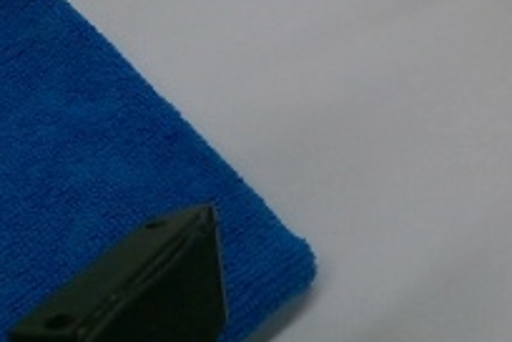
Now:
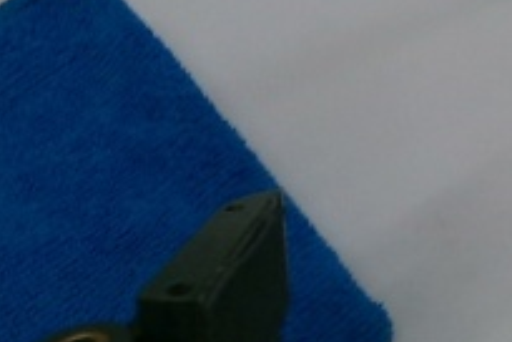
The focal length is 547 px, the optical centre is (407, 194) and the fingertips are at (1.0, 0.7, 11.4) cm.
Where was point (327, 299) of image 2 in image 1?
[253, 232]
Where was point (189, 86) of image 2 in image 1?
[129, 70]
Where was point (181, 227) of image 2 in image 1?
[119, 182]
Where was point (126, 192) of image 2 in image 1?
[68, 158]
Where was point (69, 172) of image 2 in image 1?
[13, 144]
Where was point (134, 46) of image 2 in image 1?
[78, 40]
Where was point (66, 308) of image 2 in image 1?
[7, 253]
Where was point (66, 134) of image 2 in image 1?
[12, 114]
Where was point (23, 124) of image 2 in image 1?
out of view
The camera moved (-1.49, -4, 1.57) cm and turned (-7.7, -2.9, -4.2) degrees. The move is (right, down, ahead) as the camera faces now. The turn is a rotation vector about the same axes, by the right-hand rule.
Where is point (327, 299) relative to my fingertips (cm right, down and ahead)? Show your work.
Match in image 1: (253, 232)
Lens distortion: small
Corrected for the turn = (253, 232) rotated by (7.7, 2.9, 4.2) degrees = (283, 148)
Disparity in y = 148 - 299 = -151 px
Pixels from centre = 148 - 194 = -46 px
Depth = (focal length × move down - pixels from centre × move ahead) / disparity = (547 × (-4) - (-46) × 1.57) / (-151) = (-2188 - (-72.22)) / (-151) = -2115.78 / (-151) = 14.0 cm
Right of the camera = (x - centre x) × depth / focal length = (327 - 407) × 14.0 / 547 = -2.0 cm
Down from the camera = (y - centre y) × depth / focal length = (299 - 194) × 14.0 / 547 = 2.7 cm
Offset = (right, down, depth) - fingertips = (-2.0, 2.7, 14.0) - (1.0, 0.7, 11.4) = (-3.0, 2.0, 2.6) cm
If I closed now, would that point be between the fingertips? no
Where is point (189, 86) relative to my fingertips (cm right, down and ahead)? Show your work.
Match in image 1: (129, 70)
Lens distortion: small
Corrected for the turn = (129, 70) rotated by (7.7, 2.9, 4.2) degrees = (165, -26)
Disparity in y = -26 - 86 = -112 px
Pixels from centre = -26 - 194 = -220 px
Depth = (focal length × move down - pixels from centre × move ahead) / disparity = (547 × (-4) - (-220) × 1.57) / (-112) = (-2188 - (-345.4)) / (-112) = -1842.6 / (-112) = 16.5 cm
Right of the camera = (x - centre x) × depth / focal length = (189 - 407) × 16.5 / 547 = -6.6 cm
Down from the camera = (y - centre y) × depth / focal length = (86 - 194) × 16.5 / 547 = -3.3 cm
Offset = (right, down, depth) - fingertips = (-6.6, -3.3, 16.5) - (1.0, 0.7, 11.4) = (-7.6, -4.0, 5.1) cm
If I closed now, would that point be between the fingertips? no
